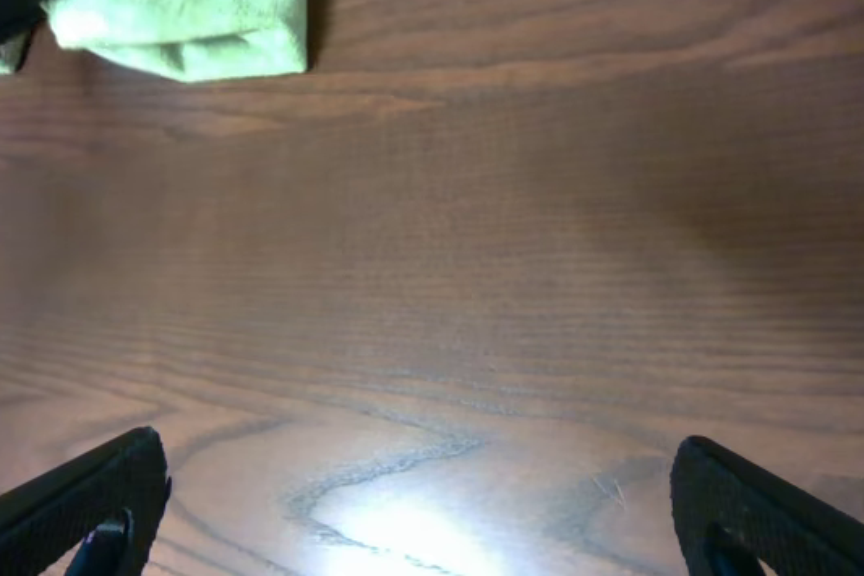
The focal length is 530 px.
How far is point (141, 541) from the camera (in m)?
0.088
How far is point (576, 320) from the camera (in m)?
0.248
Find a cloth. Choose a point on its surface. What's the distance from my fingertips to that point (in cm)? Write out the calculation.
Where the fingertips would meet: at (413, 474), depth ≈ 9.5 cm
Cloth: at (183, 34), depth ≈ 30.4 cm
Ahead = object depth − fingertip depth = 30.4 − 9.5 = 20.9 cm
Right of the fingertips ≈ -13.4 cm
Down from the fingertips ≈ -17.8 cm
Total distance = √(ahead² + right² + down²) = √(20.9² + (-13.4)² + (-17.8)²) = 30.5 cm
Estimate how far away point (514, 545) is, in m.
0.239
